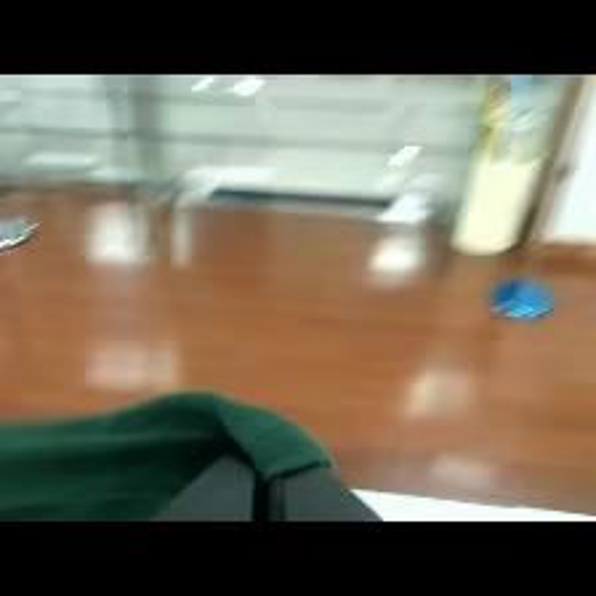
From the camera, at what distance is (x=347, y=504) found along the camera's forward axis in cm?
14.1
